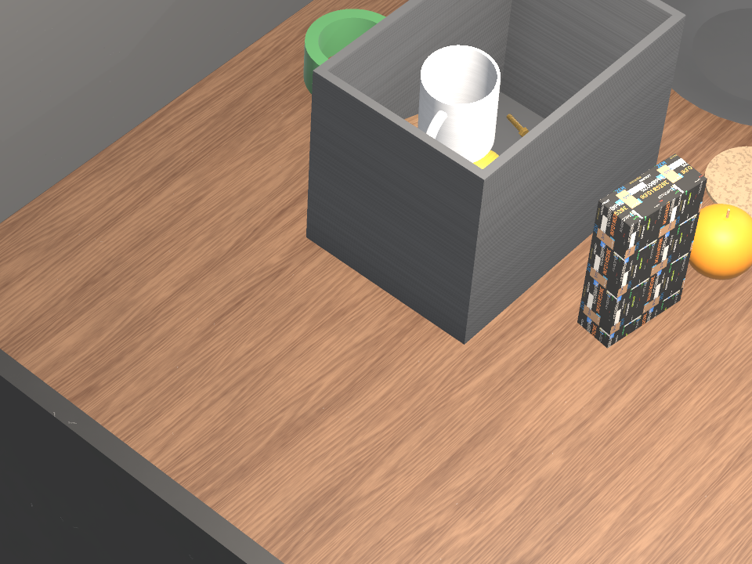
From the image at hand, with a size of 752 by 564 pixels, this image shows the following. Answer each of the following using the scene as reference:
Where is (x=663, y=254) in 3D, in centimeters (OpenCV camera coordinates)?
(26.5, -2.5, 212.4)

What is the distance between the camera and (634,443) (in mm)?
2092

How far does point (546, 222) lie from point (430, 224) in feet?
0.429

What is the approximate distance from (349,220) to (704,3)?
0.551m

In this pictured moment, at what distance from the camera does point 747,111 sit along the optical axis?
93.58 inches

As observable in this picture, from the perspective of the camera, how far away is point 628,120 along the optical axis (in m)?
2.184

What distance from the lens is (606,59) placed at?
225.2 centimetres

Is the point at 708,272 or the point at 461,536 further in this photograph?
the point at 708,272

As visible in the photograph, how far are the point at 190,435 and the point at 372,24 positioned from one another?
21.26 inches

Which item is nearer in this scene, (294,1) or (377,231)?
(377,231)

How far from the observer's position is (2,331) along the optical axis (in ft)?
7.031

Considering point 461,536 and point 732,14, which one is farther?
point 732,14

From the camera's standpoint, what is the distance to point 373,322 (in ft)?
7.132

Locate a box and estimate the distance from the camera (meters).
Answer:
[641,250], 2.086 meters

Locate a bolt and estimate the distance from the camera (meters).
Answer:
(517, 125), 2.349 meters

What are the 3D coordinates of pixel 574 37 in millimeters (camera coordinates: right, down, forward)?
(195, -241, 2266)

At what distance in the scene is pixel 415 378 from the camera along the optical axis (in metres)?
2.130

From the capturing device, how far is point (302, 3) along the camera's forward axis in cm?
282.1

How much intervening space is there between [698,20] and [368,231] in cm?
52.8
